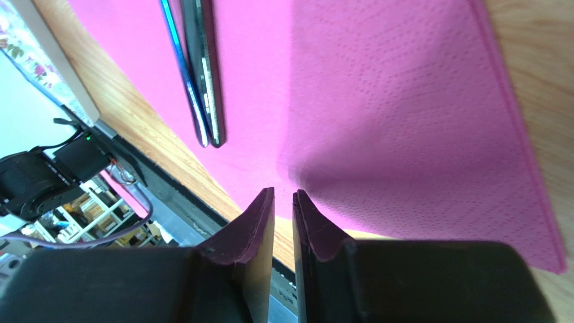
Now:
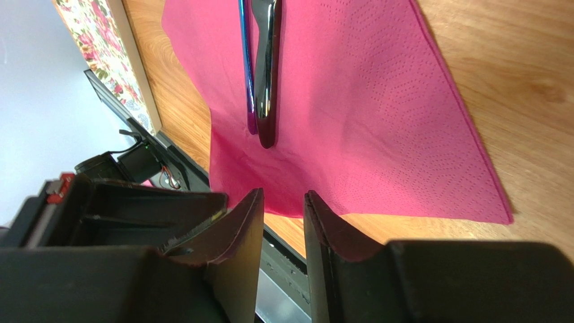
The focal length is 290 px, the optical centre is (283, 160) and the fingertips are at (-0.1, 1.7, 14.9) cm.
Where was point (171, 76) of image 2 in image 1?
[91, 55]
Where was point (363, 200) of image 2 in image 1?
[343, 215]
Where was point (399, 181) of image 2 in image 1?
[394, 200]
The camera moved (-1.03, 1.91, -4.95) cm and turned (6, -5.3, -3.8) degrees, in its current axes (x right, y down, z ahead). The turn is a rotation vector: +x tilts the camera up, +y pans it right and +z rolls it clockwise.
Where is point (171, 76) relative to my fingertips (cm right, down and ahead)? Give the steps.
Match in image 1: (91, 55)
Lens distortion: small
With the camera's turn undone = (91, 55) rotated by (-6, 5.3, 3.8) degrees = (138, 82)
Shift in x = 138 - 171 = -33 px
Pixels from centre = 138 - 283 = -145 px
Depth = (focal length * move right - pixels from centre * move ahead) / shift = (290 * (-1.03) - (-145) * (-4.95)) / (-33) = (-298.7 - 717.75) / (-33) = -1016.45 / (-33) = 30.8 cm
Right of the camera = (x - centre x) * depth / focal length = (171 - 283) * 30.8 / 290 = -11.9 cm
Down from the camera = (y - centre y) * depth / focal length = (76 - 160) * 30.8 / 290 = -8.9 cm
Offset = (right, down, depth) - fingertips = (-11.9, -8.9, 30.8) - (-0.1, 1.7, 14.9) = (-11.8, -10.6, 15.9) cm
Between the fingers? no
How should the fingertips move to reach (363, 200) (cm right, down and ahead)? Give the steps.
Match in image 1: (343, 215)
Lens distortion: small
With the camera's turn undone = (343, 215) rotated by (-6, 5.3, 3.8) degrees = (369, 254)
Shift in y = 254 - 200 = 54 px
Pixels from centre = 254 - 160 = 94 px
Depth = (focal length * move down - pixels from centre * move ahead) / shift = (290 * 1.91 - 94 * (-4.95)) / 54 = (553.9 - (-465.3)) / 54 = 1019.2 / 54 = 18.9 cm
Right of the camera = (x - centre x) * depth / focal length = (363 - 283) * 18.9 / 290 = 5.2 cm
Down from the camera = (y - centre y) * depth / focal length = (200 - 160) * 18.9 / 290 = 2.6 cm
Offset = (right, down, depth) - fingertips = (5.2, 2.6, 18.9) - (-0.1, 1.7, 14.9) = (5.3, 0.9, 4.0) cm
Between the fingers? no
